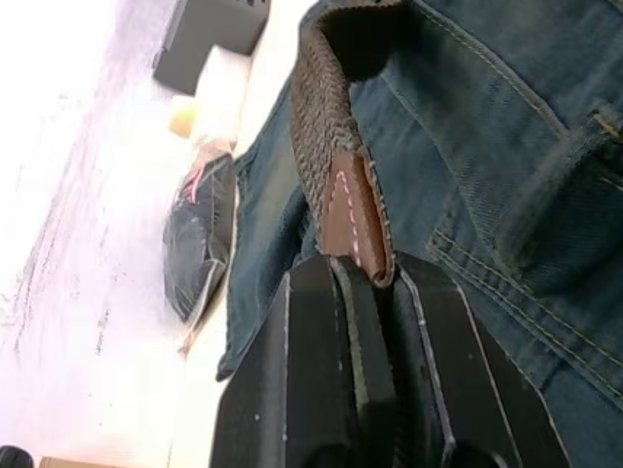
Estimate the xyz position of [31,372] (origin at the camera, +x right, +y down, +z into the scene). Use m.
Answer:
(-0.292, 0.144, 0.594)

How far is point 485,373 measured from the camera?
6.4 cm

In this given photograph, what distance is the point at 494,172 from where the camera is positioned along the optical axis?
185mm

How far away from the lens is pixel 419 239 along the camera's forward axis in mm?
241

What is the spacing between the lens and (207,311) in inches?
24.18

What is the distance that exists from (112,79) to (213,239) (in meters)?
0.370

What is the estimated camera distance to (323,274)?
79 millimetres

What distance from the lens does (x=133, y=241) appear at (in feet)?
2.336

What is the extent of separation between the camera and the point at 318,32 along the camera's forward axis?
6.67 inches

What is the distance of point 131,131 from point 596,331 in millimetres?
737

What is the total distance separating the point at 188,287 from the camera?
1.980ft

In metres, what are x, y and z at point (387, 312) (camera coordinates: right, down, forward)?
(0.010, 0.011, 0.078)

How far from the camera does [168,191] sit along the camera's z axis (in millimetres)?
765

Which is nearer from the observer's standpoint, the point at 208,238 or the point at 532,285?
the point at 532,285

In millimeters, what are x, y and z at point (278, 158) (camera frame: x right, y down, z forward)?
(-30, -67, 520)

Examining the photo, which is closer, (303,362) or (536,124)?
(303,362)

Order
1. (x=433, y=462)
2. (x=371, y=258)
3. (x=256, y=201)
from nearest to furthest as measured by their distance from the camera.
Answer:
(x=433, y=462), (x=371, y=258), (x=256, y=201)

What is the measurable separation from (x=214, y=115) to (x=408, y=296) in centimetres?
69.3

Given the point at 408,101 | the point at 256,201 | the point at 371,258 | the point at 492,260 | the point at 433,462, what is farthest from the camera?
the point at 256,201

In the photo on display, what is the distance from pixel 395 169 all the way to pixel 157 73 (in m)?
0.667

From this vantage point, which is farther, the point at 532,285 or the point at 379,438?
the point at 532,285

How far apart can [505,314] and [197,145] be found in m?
0.635

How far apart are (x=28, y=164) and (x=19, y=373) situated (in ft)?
0.870
